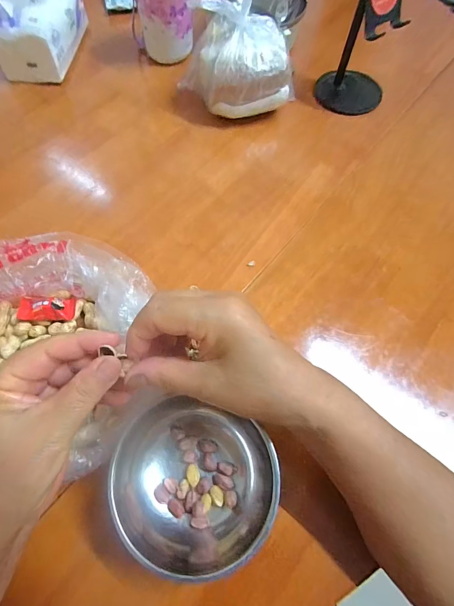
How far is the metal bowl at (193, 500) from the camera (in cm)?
24.5
